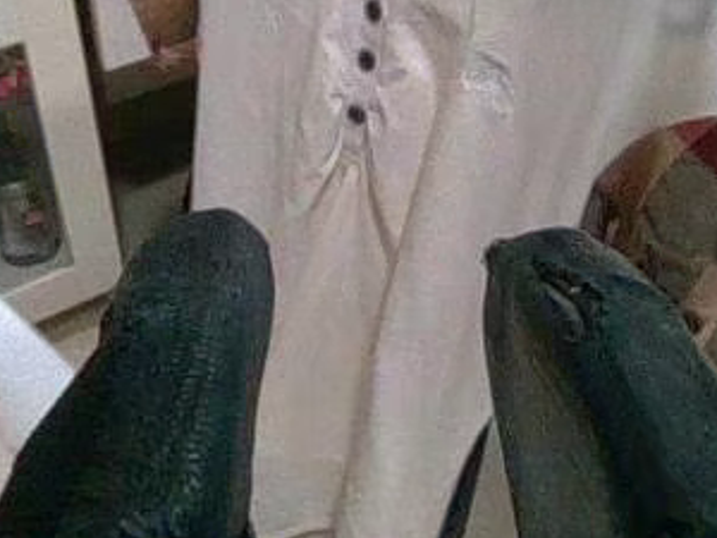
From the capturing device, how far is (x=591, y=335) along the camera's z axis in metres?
0.077

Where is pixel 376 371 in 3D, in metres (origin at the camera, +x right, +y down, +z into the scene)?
(0.009, 0.056, 0.544)

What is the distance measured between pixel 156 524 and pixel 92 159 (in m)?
1.102

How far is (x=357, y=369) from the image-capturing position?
1.933 feet

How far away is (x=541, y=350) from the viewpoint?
0.272 ft

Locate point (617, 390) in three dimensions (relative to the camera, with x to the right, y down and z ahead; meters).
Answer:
(0.018, 0.009, 0.071)

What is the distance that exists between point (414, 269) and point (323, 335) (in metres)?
0.112

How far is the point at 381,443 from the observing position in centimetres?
57.2

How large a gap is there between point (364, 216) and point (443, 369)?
9.1 cm

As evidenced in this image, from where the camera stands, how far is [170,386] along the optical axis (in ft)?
0.227

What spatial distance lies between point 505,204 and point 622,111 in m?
0.078

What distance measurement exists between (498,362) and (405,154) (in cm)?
38.7

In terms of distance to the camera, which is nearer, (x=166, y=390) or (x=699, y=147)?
(x=166, y=390)

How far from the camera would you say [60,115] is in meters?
1.053

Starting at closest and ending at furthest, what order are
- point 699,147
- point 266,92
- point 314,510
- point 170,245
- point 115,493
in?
point 115,493 → point 170,245 → point 699,147 → point 266,92 → point 314,510

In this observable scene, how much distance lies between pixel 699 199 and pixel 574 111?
0.061 meters

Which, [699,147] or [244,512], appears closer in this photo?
[244,512]

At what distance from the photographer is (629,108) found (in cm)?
39.4

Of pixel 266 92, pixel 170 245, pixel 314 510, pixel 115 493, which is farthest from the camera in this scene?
pixel 314 510

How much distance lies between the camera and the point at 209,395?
0.229ft

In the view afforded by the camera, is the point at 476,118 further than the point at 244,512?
Yes

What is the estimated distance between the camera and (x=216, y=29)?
0.501 meters

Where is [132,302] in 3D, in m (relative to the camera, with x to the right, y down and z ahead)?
(-0.018, 0.003, 0.079)
